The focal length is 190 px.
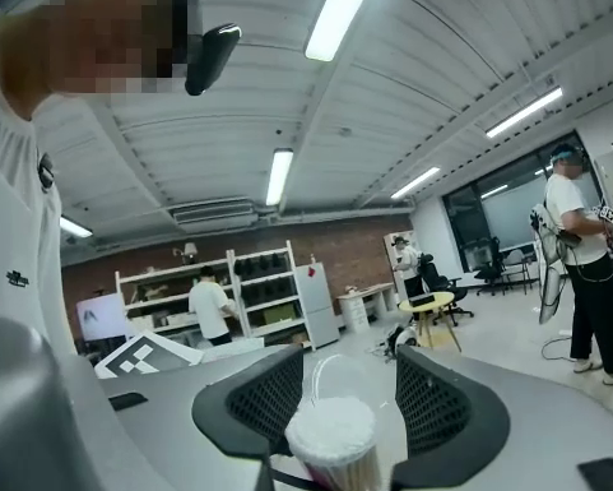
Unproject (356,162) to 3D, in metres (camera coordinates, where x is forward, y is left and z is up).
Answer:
(2.983, -0.785, 1.387)

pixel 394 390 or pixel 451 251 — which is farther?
pixel 451 251

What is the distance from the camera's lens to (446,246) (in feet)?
13.719

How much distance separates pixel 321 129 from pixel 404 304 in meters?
2.301

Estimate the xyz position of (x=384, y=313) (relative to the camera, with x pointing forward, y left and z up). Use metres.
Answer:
(4.000, -1.743, -1.564)

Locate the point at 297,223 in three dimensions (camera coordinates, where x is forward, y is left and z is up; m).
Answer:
(4.327, 0.203, 0.483)

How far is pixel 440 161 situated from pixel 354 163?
1.910m

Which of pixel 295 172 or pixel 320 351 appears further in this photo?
pixel 320 351

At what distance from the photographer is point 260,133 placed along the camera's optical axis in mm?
2070

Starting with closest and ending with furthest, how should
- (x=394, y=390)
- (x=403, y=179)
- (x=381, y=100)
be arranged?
1. (x=394, y=390)
2. (x=381, y=100)
3. (x=403, y=179)

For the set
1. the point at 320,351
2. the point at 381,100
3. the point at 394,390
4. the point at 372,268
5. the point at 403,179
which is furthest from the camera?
the point at 372,268

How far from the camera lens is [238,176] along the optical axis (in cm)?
280.7

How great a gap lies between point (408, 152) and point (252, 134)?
244.3 centimetres

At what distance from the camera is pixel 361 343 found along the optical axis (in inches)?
114.88

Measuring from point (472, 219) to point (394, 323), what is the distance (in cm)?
323.9

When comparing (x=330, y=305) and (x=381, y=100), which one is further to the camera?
(x=330, y=305)

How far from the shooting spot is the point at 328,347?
3208 millimetres

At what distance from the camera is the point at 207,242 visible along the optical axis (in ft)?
12.492

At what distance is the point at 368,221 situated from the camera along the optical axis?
4.771 m

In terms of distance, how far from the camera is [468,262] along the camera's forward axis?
384.2 centimetres

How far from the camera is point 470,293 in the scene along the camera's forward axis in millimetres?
3282

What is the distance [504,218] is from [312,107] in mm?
4500

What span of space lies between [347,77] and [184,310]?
13.266 ft
